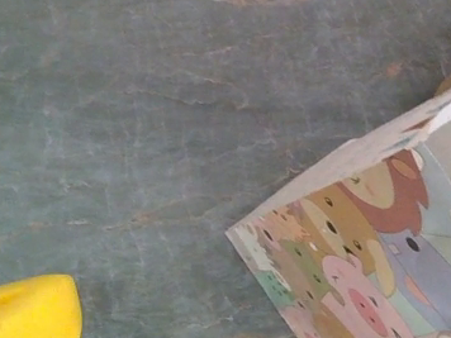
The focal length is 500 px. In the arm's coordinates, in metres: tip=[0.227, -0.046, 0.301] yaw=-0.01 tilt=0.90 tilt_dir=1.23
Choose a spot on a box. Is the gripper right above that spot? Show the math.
Box: pixel (389, 251)
Going straight down, the gripper lands at: (142, 295)
Gap right in the picture ≈ 0.070 m
Gap up in the picture ≈ 0.015 m
Picture right, in the arm's axes = (cos(yaw), sin(yaw)) = (cos(-0.01), sin(-0.01)) = (1.000, -0.010)
Picture up, in the arm's axes = (-sin(yaw), cos(yaw)) = (0.010, 1.000)
Move = gap right × picture right + gap up × picture up = 0.070 × (1.000, -0.010) + 0.015 × (0.010, 1.000) = (0.070, 0.014) m
Goal = tip + move = (0.227, -0.046) + (0.070, 0.014) = (0.297, -0.032) m
Length of the move = √(0.070² + 0.014²) = 0.071 m
Lined up (within 0.02 m)? 0.071 ≥ 0.02, so no
